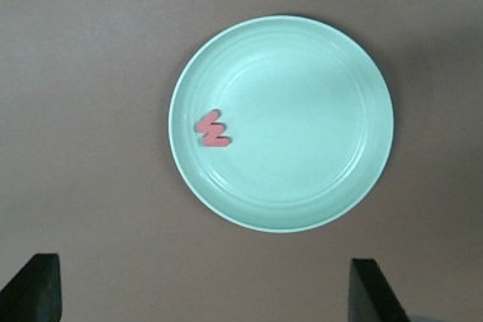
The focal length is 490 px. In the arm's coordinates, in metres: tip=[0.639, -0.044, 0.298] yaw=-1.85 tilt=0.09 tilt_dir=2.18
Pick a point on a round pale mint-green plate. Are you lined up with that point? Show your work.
Round pale mint-green plate: pixel (299, 96)
Spot straight below the gripper: (244, 112)
Offset right in the picture ≈ 0.051 m
Offset up in the picture ≈ 0.014 m
Picture right, in the arm's axes = (cos(yaw), sin(yaw)) = (cos(-1.85), sin(-1.85)) = (-0.276, -0.961)
Picture up, in the arm's axes = (-sin(yaw), cos(yaw)) = (0.961, -0.276)
Move = offset right × picture right + offset up × picture up = 0.051 × (-0.276, -0.961) + 0.014 × (0.961, -0.276) = (-0.001, -0.053) m
Goal = tip + move = (0.639, -0.044) + (-0.001, -0.053) = (0.638, -0.097) m
Distance to move = √((-0.001)² + (-0.053)²) = 0.053 m
Lined up (within 0.02 m)? 0.053 ≥ 0.02, so no
